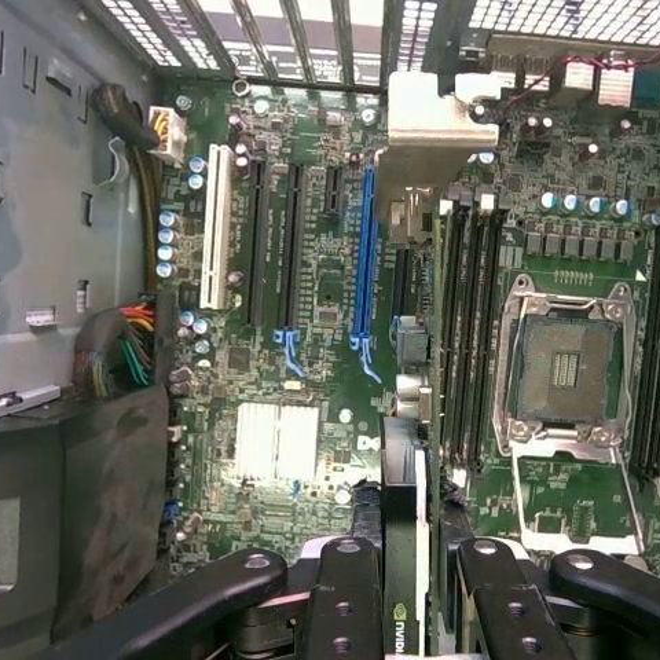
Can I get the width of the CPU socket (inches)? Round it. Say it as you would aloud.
three inches
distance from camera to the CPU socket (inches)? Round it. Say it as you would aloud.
twelve inches
